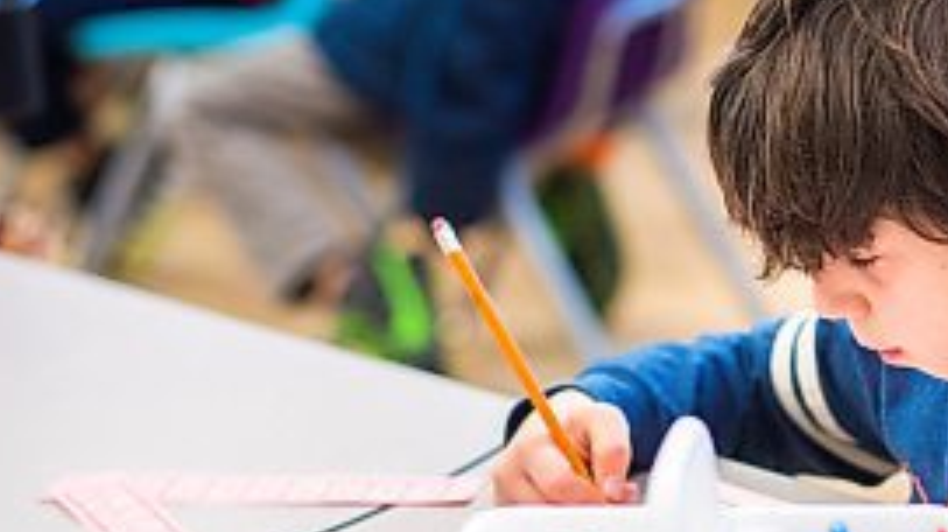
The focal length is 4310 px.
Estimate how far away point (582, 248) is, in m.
3.891
